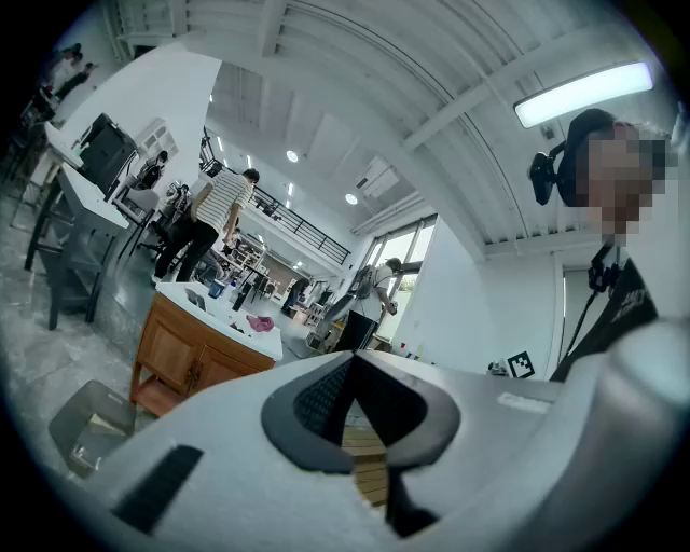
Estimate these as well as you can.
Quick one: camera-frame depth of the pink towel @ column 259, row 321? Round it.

Looks like 32 in.

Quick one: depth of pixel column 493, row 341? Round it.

Looks like 59 in.

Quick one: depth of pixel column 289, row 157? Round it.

Looks like 204 in.

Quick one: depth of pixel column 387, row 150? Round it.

Looks like 56 in.

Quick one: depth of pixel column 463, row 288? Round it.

Looks like 89 in.

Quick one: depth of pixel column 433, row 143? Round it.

Looks like 52 in.

